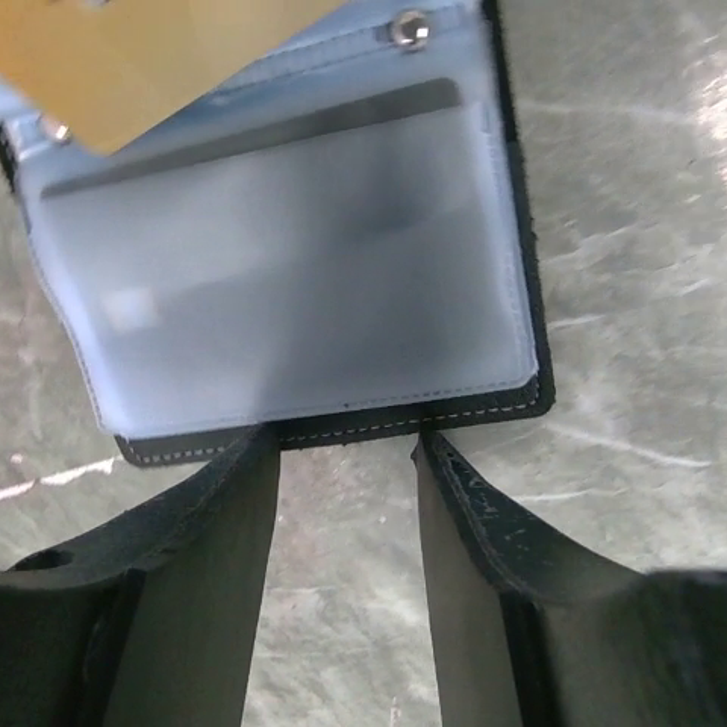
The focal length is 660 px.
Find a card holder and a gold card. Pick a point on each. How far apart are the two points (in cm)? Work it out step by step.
Card holder: at (283, 256), depth: about 12.6 cm
Gold card: at (109, 61), depth: about 10.8 cm
Difference across the image: about 4.0 cm
Depth difference = 12.6 - 10.8 = 1.8 cm
Distance = sqrt(difference across the image^2 + depth difference^2) = sqrt(4.0^2 + 1.8^2) = 4.4 cm
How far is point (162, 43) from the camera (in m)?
0.107
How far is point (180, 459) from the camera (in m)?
0.163
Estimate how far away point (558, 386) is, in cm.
14.2
